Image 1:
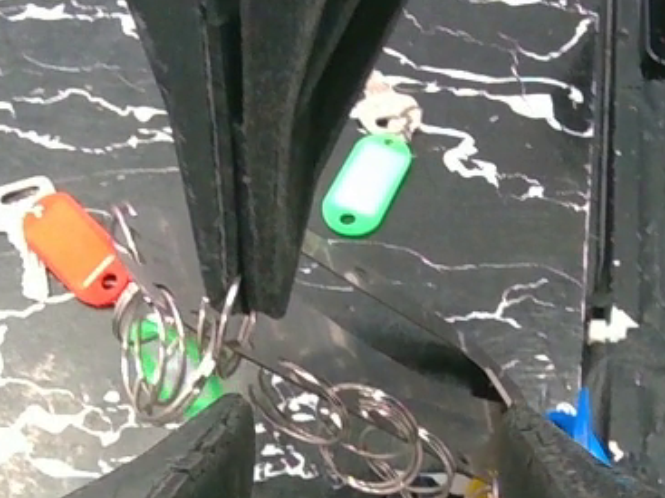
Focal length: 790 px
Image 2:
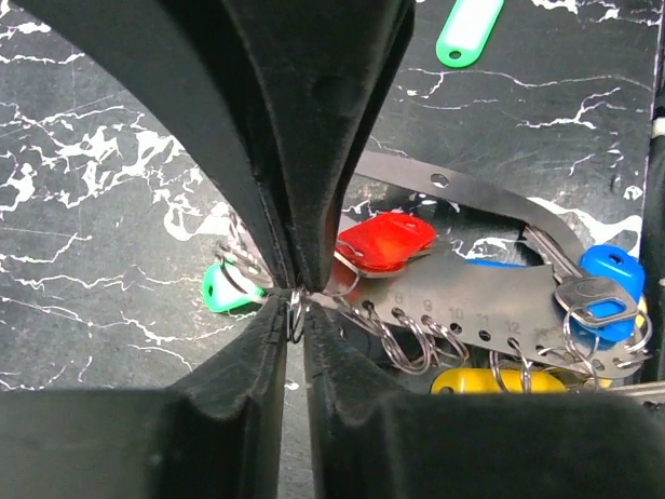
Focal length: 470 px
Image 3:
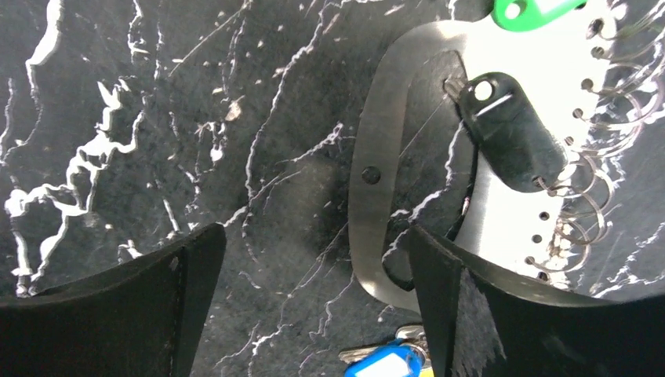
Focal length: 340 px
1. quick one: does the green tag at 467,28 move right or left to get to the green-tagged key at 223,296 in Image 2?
left
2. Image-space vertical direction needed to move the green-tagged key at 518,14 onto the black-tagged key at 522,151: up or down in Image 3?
down
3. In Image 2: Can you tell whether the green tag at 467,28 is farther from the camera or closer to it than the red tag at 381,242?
farther
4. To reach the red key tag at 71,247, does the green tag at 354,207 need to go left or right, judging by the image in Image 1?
left
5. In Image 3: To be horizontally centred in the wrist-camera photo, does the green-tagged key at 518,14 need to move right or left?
left
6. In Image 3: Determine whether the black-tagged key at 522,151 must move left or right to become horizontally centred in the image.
left
